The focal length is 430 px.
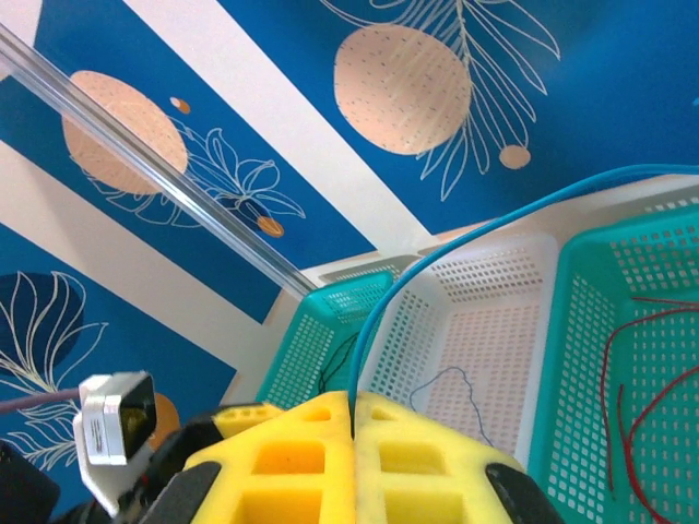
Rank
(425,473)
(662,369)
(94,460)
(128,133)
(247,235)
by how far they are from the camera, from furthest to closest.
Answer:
(247,235) → (128,133) → (662,369) → (94,460) → (425,473)

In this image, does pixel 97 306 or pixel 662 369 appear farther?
pixel 97 306

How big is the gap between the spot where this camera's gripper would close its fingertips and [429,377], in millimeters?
608

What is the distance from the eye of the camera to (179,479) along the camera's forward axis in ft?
0.20

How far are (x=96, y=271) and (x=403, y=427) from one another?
0.80 m

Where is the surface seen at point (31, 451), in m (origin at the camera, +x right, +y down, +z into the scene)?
(-0.476, 0.286, 0.641)

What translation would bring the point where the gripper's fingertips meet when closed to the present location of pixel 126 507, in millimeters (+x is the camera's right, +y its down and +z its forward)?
(-136, 116, 164)

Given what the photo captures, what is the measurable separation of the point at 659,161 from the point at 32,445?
91.5 cm

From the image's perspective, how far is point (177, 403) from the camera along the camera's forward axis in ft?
2.59

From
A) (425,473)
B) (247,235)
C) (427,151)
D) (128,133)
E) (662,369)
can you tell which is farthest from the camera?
(247,235)

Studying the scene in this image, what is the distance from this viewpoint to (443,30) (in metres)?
0.43

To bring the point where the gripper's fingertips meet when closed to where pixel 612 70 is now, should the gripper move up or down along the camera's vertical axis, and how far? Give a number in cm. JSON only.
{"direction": "up", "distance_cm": 21.3}

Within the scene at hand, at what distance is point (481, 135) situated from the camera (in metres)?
0.51

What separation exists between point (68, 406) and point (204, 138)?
48.7 cm

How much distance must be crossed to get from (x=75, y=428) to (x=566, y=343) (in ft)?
1.46

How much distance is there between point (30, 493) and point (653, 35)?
1.892ft

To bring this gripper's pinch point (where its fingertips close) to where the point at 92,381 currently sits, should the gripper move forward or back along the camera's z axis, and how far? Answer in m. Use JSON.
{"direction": "forward", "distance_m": 0.173}

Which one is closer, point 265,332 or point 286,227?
point 286,227

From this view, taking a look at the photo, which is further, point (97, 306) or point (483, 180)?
point (97, 306)

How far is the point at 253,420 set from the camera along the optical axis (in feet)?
1.05

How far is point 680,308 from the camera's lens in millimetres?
482

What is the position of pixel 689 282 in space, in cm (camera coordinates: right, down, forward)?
(38.5, 2.3, 47.7)

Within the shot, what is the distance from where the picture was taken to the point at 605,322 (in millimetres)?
506

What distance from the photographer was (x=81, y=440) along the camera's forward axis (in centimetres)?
24.8

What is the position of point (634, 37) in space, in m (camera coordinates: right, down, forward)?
(0.249, -0.195, 0.370)

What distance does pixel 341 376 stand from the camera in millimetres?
830

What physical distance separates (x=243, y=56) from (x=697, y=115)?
503mm
